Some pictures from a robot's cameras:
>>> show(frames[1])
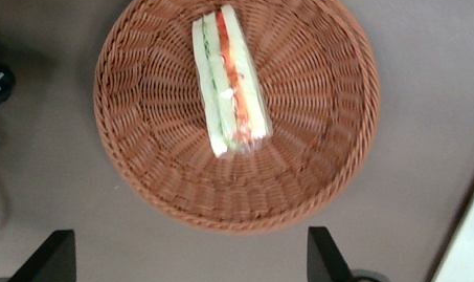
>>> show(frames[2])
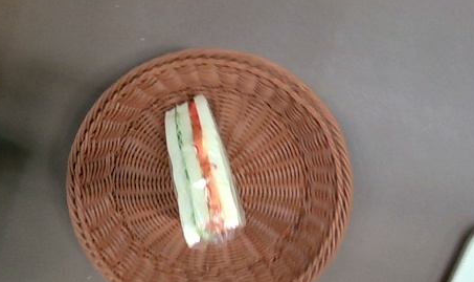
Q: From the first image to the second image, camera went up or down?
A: up
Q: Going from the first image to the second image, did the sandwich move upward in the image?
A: no
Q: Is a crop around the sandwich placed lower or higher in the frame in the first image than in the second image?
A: higher
